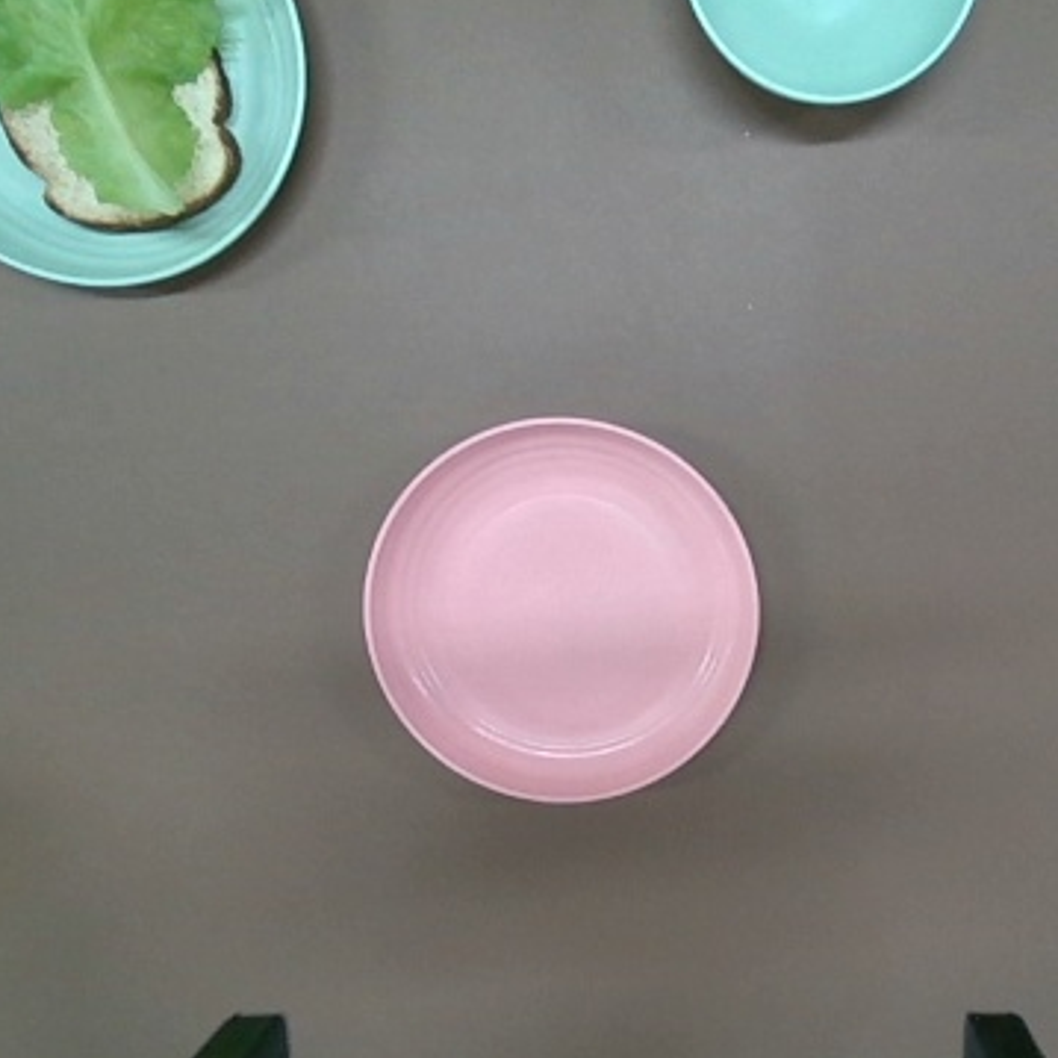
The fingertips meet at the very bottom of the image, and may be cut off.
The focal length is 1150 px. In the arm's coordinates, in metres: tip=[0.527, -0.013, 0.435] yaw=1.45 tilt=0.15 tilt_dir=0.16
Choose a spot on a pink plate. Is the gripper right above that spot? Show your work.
Pink plate: pixel (558, 582)
Where the gripper would land: (646, 538)
Gap right in the image ≈ -0.047 m
Gap up in the image ≈ -0.022 m
Image right, in the arm's axes = (cos(yaw), sin(yaw)) = (cos(1.45), sin(1.45)) = (0.121, 0.993)
Image up, in the arm's axes = (-sin(yaw), cos(yaw)) = (-0.993, 0.121)
Move = gap right × image right + gap up × image up = -0.047 × (0.121, 0.993) + (-0.022) × (-0.993, 0.121) = (0.016, -0.049) m
Goal = tip + move = (0.527, -0.013) + (0.016, -0.049) = (0.543, -0.062) m
Distance to move = √(0.016² + (-0.049)²) = 0.052 m
Lined up (within 0.02 m)? 0.052 ≥ 0.02, so no
